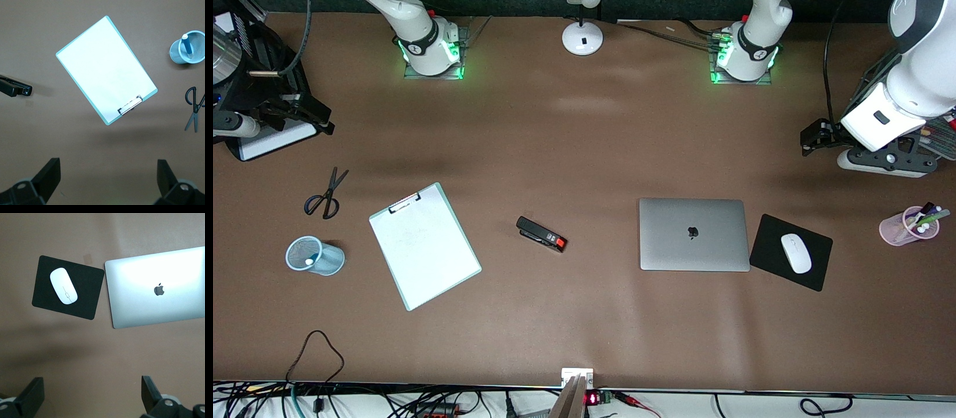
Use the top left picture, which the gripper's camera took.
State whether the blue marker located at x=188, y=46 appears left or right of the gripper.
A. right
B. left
A. right

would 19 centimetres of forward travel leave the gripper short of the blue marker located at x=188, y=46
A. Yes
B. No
A. Yes

